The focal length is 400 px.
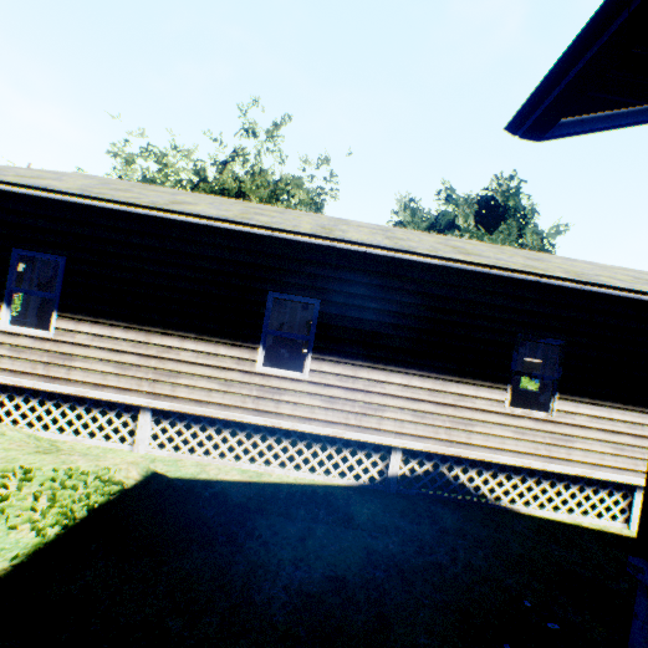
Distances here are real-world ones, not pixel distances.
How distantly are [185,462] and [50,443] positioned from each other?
7.53ft

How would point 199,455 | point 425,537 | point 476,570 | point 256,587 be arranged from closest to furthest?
point 256,587 < point 476,570 < point 425,537 < point 199,455

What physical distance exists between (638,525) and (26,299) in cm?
1359

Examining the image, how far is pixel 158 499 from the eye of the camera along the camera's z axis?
14.1ft

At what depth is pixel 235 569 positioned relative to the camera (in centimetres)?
329

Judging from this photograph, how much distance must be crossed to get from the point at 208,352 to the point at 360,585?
557cm

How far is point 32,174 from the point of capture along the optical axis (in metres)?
9.34

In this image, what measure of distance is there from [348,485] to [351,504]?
0.90 metres

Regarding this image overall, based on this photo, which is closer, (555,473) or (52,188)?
(52,188)

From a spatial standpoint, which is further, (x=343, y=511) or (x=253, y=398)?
(x=253, y=398)

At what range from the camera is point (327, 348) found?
25.8ft

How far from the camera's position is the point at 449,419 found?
7.73 meters

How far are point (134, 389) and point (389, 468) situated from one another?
5.25 metres

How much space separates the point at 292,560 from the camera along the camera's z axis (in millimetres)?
3524

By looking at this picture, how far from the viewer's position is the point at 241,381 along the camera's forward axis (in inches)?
311

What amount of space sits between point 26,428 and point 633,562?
31.9 feet

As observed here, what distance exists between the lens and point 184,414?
8.01m

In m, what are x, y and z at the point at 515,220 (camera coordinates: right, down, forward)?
(37.14, -19.78, 75.75)

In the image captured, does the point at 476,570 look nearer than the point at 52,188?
Yes

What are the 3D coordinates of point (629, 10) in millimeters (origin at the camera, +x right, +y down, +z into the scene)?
(1700, -1731, 2193)

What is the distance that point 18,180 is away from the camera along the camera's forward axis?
7.21m

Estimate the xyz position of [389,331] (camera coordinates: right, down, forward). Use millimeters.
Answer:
(1332, 162, 7851)

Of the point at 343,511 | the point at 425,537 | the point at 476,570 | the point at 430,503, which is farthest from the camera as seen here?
the point at 430,503
